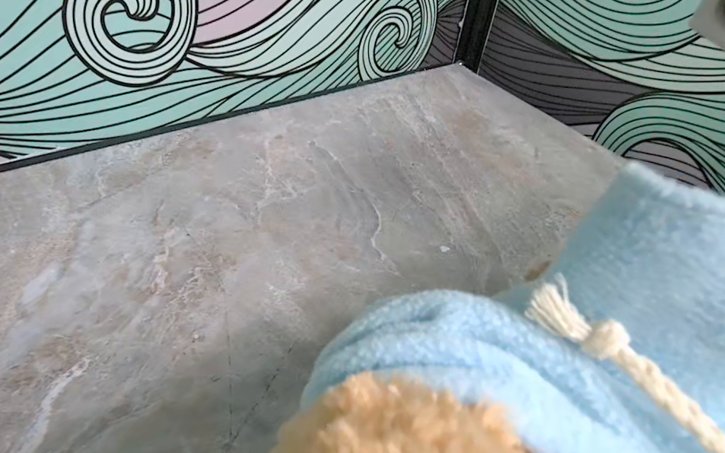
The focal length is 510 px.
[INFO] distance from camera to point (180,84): 21 inches.
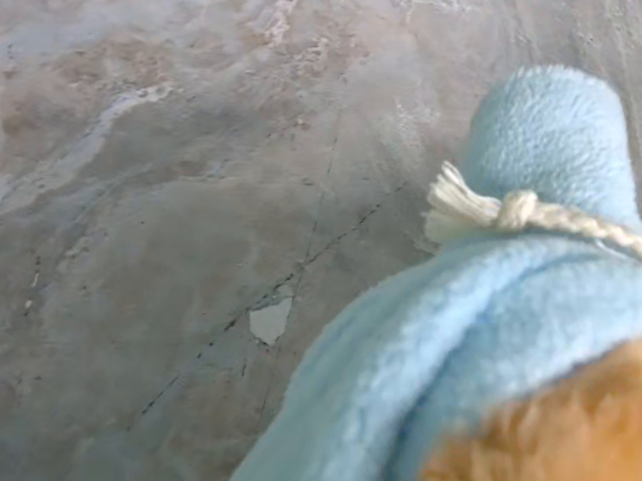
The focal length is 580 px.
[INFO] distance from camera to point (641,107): 16 inches.
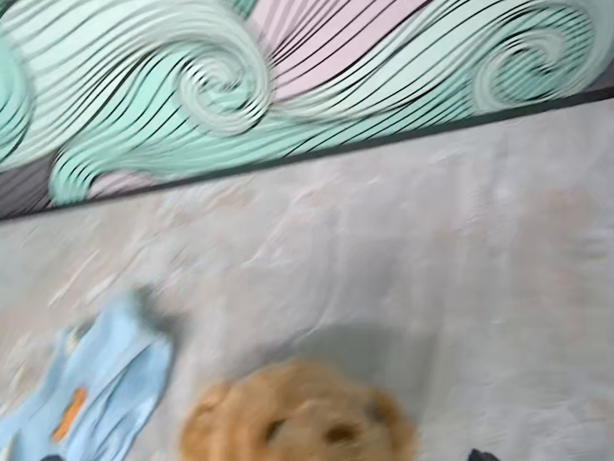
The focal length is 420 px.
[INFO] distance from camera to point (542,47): 19 inches.
